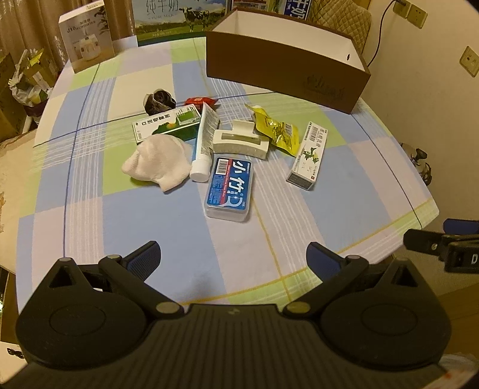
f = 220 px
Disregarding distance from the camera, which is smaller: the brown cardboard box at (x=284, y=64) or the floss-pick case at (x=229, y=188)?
the floss-pick case
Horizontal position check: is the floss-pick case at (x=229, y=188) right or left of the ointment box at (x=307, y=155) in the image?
left
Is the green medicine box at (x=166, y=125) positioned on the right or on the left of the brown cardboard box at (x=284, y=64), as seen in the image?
left
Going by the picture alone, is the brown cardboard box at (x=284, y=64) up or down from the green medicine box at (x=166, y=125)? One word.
up
